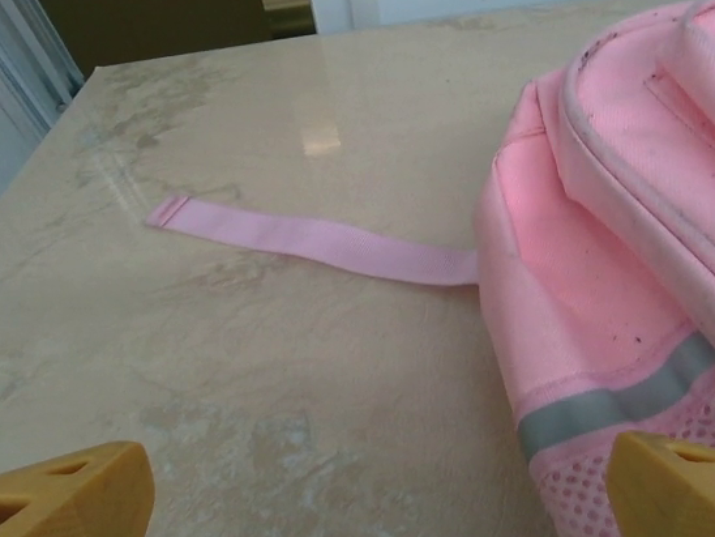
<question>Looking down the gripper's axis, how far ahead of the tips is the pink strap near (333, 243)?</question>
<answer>167 millimetres</answer>
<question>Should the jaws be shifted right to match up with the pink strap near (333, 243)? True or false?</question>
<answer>false</answer>
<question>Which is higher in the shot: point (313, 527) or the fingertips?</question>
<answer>the fingertips</answer>
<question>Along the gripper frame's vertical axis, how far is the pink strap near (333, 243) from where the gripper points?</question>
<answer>26 millimetres down</answer>
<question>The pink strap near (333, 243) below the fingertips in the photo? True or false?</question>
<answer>false</answer>
